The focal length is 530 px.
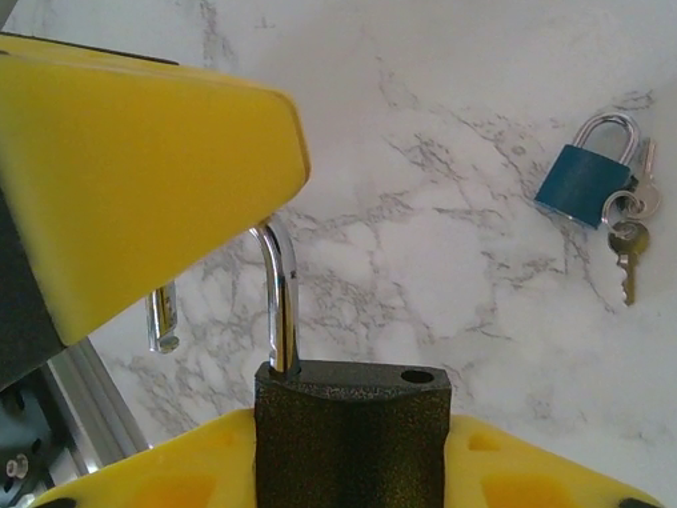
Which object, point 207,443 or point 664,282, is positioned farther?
point 664,282

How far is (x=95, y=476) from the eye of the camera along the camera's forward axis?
2.78 inches

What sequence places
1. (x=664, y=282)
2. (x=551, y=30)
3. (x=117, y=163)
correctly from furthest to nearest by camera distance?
1. (x=551, y=30)
2. (x=664, y=282)
3. (x=117, y=163)

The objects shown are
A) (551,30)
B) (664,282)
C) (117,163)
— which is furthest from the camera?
(551,30)

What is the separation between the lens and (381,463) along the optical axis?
0.081m

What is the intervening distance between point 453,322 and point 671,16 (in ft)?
0.464

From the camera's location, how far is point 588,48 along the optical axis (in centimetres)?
20.3

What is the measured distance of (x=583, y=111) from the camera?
201 millimetres

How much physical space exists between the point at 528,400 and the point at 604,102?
0.117m

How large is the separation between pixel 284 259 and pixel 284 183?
13mm

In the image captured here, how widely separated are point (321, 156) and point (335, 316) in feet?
0.261

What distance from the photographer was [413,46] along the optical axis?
9.58 inches

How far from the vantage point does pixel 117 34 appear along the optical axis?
36.5 cm

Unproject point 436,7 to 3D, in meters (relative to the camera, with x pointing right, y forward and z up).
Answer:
(0.046, 0.240, 0.115)

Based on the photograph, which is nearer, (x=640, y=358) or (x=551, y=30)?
(x=640, y=358)

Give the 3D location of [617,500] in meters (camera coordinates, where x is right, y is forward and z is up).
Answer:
(0.034, 0.063, -0.030)

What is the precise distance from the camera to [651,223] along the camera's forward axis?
18.4cm

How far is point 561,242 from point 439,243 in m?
0.049

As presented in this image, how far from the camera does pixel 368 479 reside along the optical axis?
82mm

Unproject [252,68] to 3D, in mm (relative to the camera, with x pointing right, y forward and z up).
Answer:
(-48, 293, 104)

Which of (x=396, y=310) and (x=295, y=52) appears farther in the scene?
(x=295, y=52)

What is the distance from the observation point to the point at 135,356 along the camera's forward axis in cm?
30.6
